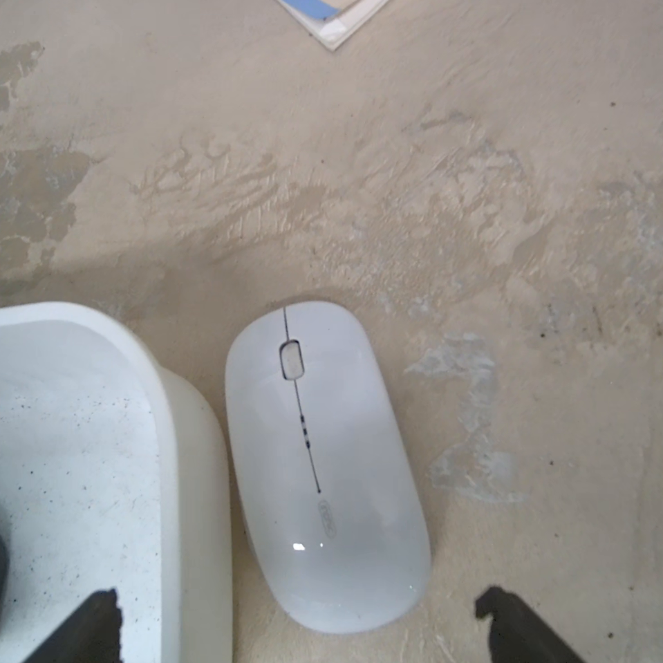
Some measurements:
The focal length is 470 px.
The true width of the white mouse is 5.7 cm.
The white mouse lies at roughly 14.9 cm from the camera.
